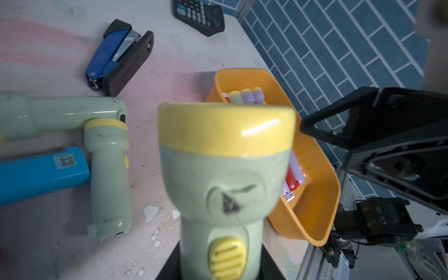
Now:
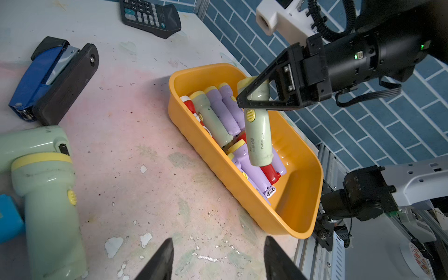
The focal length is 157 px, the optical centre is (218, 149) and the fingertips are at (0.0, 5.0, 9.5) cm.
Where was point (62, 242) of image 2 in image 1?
[117, 197]
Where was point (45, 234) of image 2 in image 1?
[107, 187]
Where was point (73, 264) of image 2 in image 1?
[124, 218]
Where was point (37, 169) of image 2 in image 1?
[107, 132]
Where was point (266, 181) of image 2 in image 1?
[285, 186]
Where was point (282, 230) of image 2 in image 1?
[298, 233]
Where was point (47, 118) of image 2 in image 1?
[111, 90]
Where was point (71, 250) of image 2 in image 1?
[123, 206]
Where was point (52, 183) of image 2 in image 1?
[114, 145]
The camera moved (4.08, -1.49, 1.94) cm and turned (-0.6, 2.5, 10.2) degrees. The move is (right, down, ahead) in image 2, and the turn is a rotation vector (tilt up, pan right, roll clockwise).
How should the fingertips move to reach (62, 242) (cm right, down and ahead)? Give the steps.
Same point in image 1: (117, 197)
Lens distortion: small
With the camera's turn undone = (117, 197) rotated by (0.6, -2.5, -10.2) degrees = (118, 215)
Shift in x = 118 - 62 = 56 px
Pixels from centre = 118 - 218 = -100 px
Depth = (focal length × move right - pixels from centre × move ahead) / shift = (157 × 4.08 - (-100) × 1.94) / 56 = (640.56 - (-194)) / 56 = 834.56 / 56 = 14.9 cm
Right of the camera ≈ -14.9 cm
Down from the camera ≈ 8.3 cm
Offset = (right, down, depth) - fingertips = (-14.9, 8.3, 14.9) - (0.0, 5.0, 9.5) = (-14.9, 3.3, 5.4) cm
Between the fingers? no
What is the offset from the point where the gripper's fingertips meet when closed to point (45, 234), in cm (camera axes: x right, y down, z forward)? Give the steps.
Same point in image 1: (107, 187)
Lens distortion: small
With the camera's turn undone = (107, 187) rotated by (0.6, -2.5, -10.2) degrees = (106, 207)
Shift in x = 106 - 45 = 61 px
Pixels from centre = 106 - 218 = -112 px
Depth = (focal length × move right - pixels from centre × move ahead) / shift = (157 × 4.08 - (-112) × 1.94) / 61 = (640.56 - (-217.28)) / 61 = 857.84 / 61 = 14.1 cm
Right of the camera ≈ -15.7 cm
Down from the camera ≈ 7.1 cm
Offset = (right, down, depth) - fingertips = (-15.7, 7.1, 14.1) - (0.0, 5.0, 9.5) = (-15.7, 2.1, 4.6) cm
Between the fingers? no
